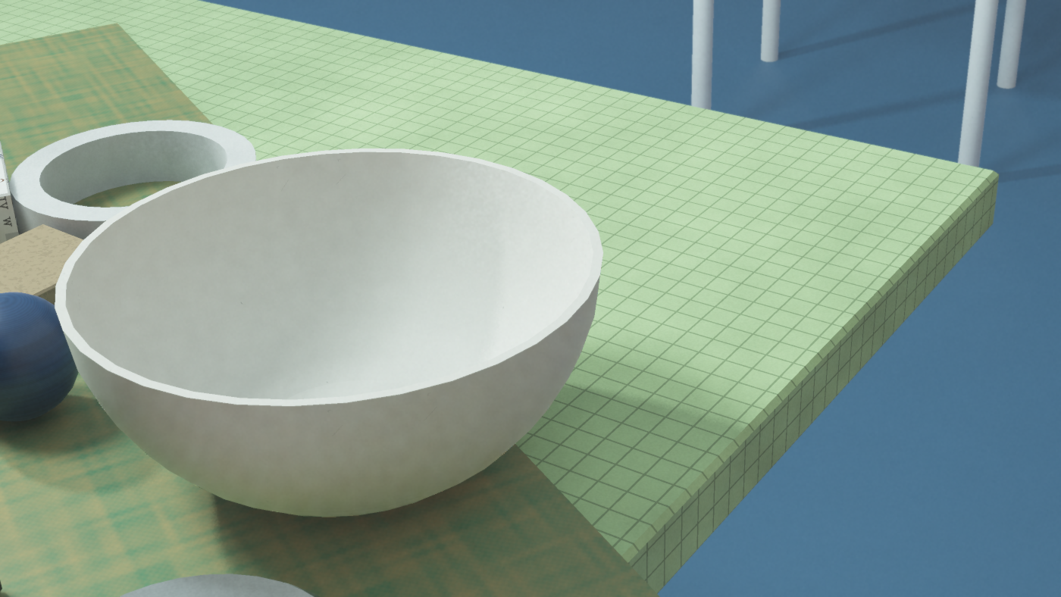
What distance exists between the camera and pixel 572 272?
0.50 m

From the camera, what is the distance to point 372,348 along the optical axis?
54.0 cm

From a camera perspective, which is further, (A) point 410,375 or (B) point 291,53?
(B) point 291,53

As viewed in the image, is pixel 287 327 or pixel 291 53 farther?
pixel 291 53

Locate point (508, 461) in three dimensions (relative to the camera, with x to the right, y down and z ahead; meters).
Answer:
(-0.007, 0.051, 0.493)

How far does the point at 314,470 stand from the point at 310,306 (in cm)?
13.6

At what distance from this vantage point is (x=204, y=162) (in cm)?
67.6

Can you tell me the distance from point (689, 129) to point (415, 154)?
0.22 meters

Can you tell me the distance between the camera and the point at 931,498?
4.992 feet

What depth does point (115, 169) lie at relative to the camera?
2.231 feet

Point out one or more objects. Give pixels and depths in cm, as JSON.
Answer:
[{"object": "bowl", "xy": [333, 322], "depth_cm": 54.3}]

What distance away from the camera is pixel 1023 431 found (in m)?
1.62

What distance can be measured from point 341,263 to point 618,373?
10.4 centimetres

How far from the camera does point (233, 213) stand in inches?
21.02

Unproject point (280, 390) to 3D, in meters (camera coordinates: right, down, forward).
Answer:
(-0.084, 0.031, 0.524)

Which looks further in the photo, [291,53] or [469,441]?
[291,53]

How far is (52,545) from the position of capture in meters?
0.46

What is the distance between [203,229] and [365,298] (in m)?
0.06
